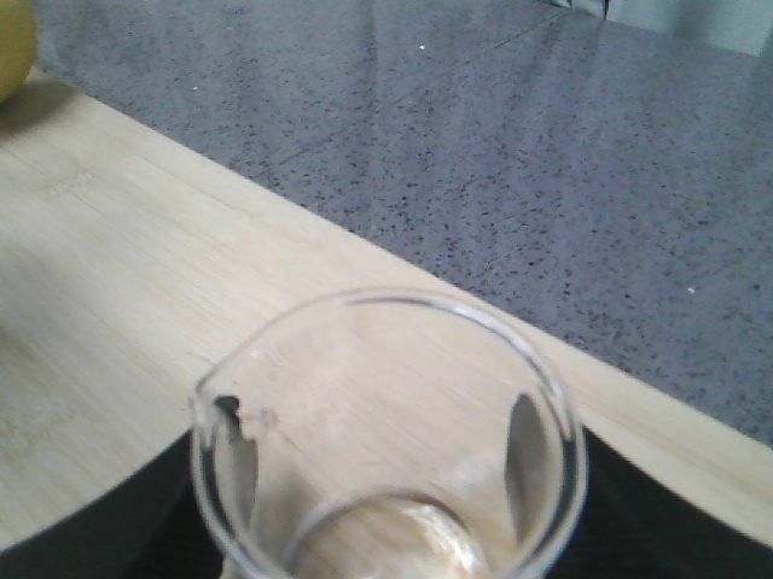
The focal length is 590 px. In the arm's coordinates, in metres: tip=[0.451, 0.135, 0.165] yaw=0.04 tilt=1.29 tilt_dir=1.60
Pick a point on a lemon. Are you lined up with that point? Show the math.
Lemon: at (13, 50)
Where the gripper would land if lowered straight down: (394, 498)
Offset right in the picture ≈ -0.153 m
Offset up in the picture ≈ 0.183 m
Picture right, in the arm's axes = (cos(yaw), sin(yaw)) = (cos(0.04), sin(0.04)) = (0.999, 0.040)
Picture up, in the arm's axes = (-sin(yaw), cos(yaw)) = (-0.040, 0.999)
Move = offset right × picture right + offset up × picture up = -0.153 × (0.999, 0.040) + 0.183 × (-0.040, 0.999) = (-0.160, 0.177) m
Target = tip + move = (0.451, 0.135) + (-0.160, 0.177) = (0.291, 0.312) m
Distance to move = √((-0.160)² + 0.177²) = 0.239 m
Lined up (within 0.02 m)? 0.239 ≥ 0.02, so no
